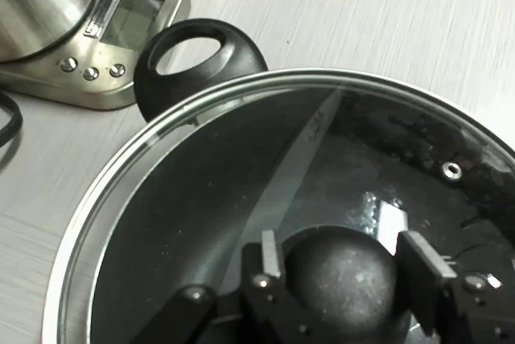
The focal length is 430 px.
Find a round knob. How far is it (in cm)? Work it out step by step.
Position in the image: (343, 286)
Edges: (296, 234), (407, 332)
Size in the image = sqrt((407 - 296)^2 + (332 - 234)^2) = 148 px
Real size: about 5.3 cm
Distance from the camera = focal length * real size / size in the image = 430 * 5.3 / 148 = 15.4 cm
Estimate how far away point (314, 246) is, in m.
0.16
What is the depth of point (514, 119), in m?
0.35
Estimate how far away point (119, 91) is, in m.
0.39
